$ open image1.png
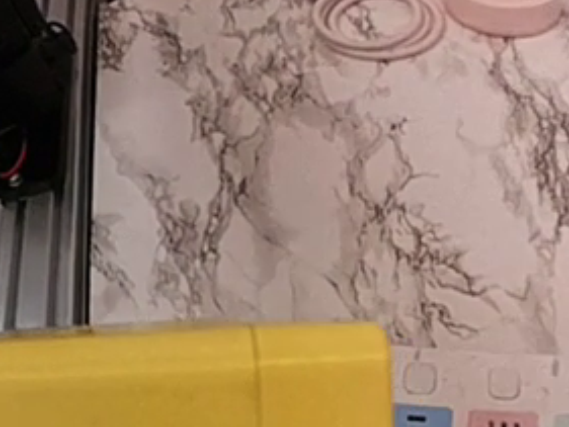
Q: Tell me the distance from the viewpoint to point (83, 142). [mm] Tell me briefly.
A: That's 517 mm.
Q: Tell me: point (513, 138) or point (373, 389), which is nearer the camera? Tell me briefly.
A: That would be point (373, 389).
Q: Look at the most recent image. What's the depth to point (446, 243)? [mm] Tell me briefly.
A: 413 mm or so.
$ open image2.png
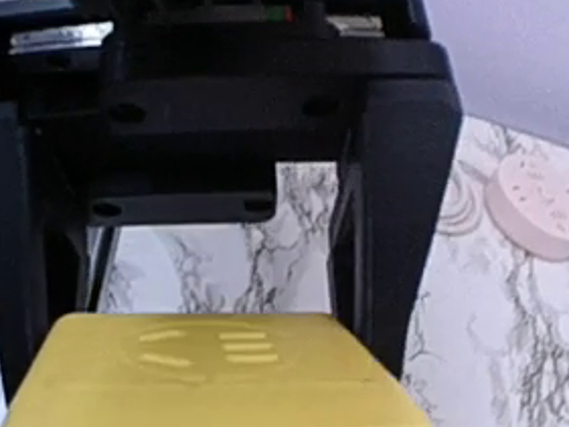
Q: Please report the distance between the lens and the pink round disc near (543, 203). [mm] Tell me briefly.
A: Roughly 583 mm from the viewpoint.
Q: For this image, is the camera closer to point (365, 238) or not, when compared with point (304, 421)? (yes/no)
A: no
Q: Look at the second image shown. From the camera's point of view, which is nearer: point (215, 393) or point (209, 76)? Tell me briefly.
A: The nearer one is point (215, 393).
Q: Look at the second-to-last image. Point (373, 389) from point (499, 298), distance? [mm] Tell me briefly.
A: 328 mm or so.
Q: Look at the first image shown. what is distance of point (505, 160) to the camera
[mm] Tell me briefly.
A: It's about 449 mm away.
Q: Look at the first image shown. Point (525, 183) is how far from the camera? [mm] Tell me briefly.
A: Depth: 435 mm.
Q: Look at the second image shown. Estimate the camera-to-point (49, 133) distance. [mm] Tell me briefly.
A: Roughly 138 mm from the viewpoint.
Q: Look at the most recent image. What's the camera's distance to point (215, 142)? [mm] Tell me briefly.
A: Estimated at 150 mm.
